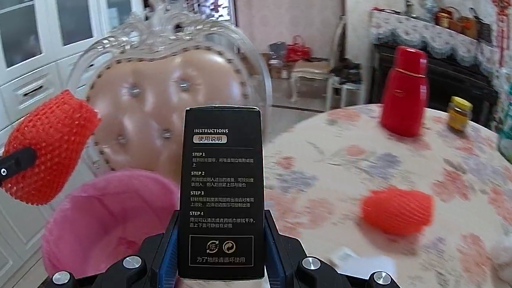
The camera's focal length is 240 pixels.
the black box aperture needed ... 3.7 centimeters
